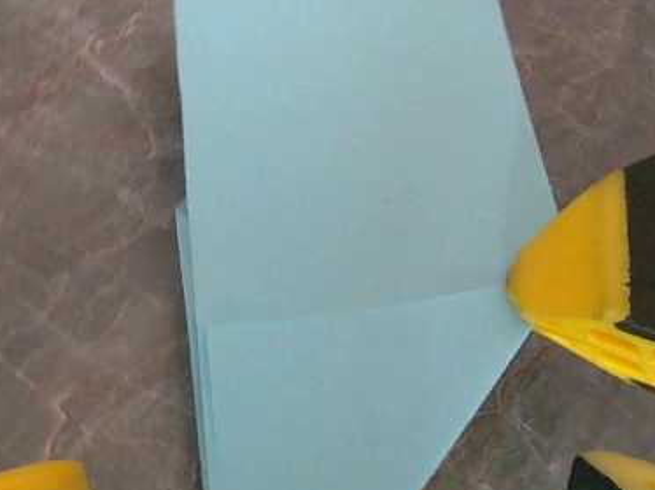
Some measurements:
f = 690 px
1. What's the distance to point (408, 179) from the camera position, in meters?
Point (408, 179) sits about 0.199 meters away.
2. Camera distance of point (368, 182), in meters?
Looks like 0.195 meters.
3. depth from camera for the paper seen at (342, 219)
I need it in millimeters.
Around 189 millimeters.
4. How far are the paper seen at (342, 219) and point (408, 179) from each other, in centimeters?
2.5 centimeters
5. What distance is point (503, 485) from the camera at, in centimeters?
Somewhere near 20.5 centimeters.
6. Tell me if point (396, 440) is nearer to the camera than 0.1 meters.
no
